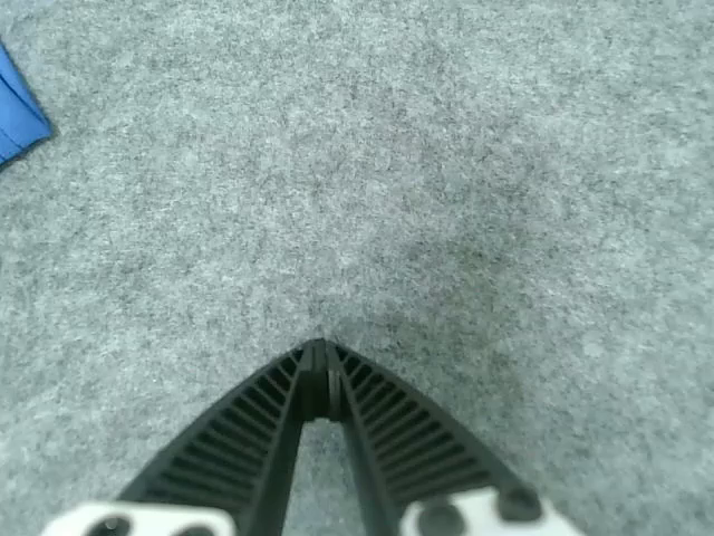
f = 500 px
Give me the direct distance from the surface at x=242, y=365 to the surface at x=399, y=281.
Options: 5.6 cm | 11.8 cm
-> 5.6 cm
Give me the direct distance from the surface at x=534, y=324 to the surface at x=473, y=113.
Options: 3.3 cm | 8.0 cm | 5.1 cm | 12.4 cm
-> 8.0 cm
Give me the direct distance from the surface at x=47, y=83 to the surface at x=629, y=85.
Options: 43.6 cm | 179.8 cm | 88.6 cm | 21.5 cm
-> 21.5 cm
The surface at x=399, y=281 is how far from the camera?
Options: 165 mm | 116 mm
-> 165 mm
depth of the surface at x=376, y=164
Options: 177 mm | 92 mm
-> 177 mm
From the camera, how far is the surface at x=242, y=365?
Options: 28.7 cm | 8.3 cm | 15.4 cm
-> 15.4 cm
